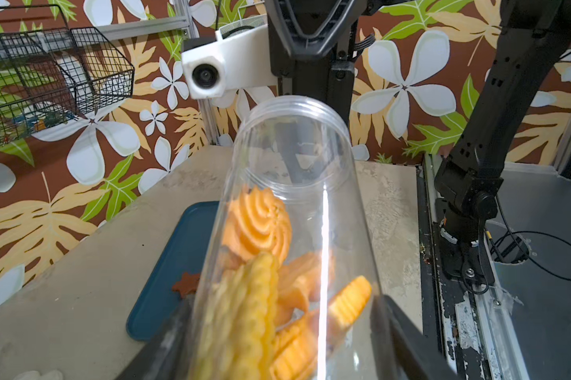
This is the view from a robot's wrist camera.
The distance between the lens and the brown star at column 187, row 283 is 45.5 centimetres.
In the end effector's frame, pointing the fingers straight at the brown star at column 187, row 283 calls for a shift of 17.0 centimetres to the left and 29.2 centimetres down.
